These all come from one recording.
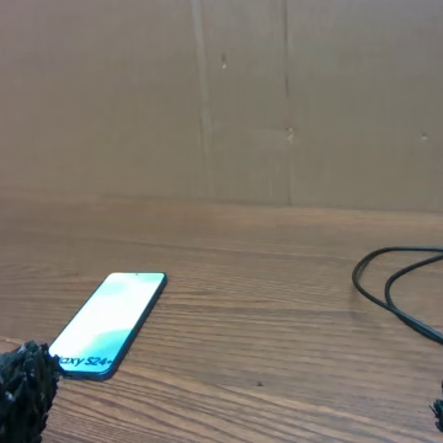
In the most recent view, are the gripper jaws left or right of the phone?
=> right
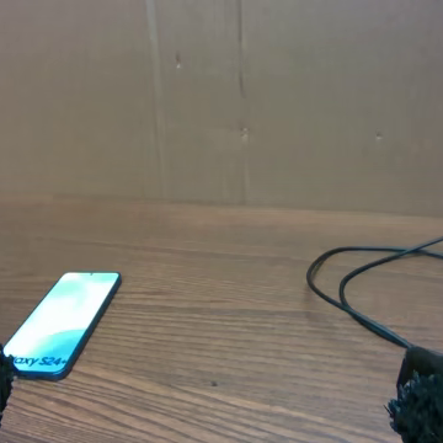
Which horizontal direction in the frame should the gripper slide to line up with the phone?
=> left
